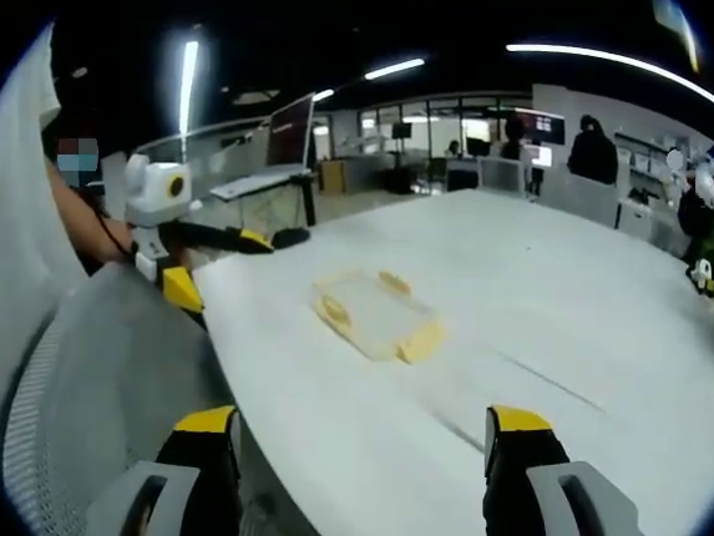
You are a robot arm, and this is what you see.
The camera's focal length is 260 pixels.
[INFO] the surface at (420,187) / the surface at (172,278) distance: 498.1 cm
[INFO] viewer distance to the surface at (202,115): 402.0 cm
[INFO] viewer distance to the surface at (172,278): 19.0 cm
[INFO] viewer distance to the surface at (308,233): 63.1 cm
